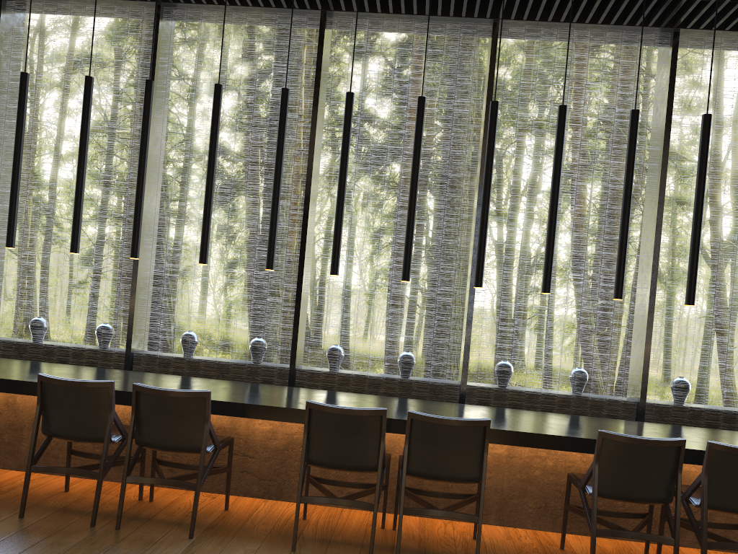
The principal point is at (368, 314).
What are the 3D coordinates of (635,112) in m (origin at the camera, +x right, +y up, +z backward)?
(1.76, 1.33, -4.22)

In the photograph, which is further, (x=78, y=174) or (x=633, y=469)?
(x=78, y=174)

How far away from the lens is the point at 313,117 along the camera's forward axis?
18.3 feet

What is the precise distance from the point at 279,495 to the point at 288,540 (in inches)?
28.9

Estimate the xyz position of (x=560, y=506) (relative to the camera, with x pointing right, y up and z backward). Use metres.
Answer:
(1.27, -1.27, -4.24)

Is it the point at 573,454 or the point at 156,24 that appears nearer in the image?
the point at 573,454

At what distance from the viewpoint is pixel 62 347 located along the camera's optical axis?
5.85m

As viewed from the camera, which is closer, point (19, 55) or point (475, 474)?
point (475, 474)

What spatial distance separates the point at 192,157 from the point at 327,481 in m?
16.9

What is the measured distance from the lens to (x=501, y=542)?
395 centimetres

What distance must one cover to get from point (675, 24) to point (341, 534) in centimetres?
481

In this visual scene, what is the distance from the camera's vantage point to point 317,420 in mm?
3598

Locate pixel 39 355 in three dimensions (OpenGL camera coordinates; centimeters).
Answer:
(-302, -38, -585)

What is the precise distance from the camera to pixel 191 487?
3630 millimetres

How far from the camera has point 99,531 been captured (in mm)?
3563

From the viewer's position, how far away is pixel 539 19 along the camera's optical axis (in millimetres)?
5407

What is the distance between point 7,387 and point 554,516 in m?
3.71

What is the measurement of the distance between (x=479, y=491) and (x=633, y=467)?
2.78 feet

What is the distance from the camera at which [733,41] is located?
5.46 metres

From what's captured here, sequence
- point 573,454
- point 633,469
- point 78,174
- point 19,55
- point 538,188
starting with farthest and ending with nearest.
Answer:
point 19,55 > point 538,188 > point 78,174 > point 573,454 > point 633,469

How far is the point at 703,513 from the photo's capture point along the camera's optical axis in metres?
3.41

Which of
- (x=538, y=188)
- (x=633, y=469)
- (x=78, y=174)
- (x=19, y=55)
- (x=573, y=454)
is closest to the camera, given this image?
(x=633, y=469)

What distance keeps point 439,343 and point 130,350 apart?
527 inches
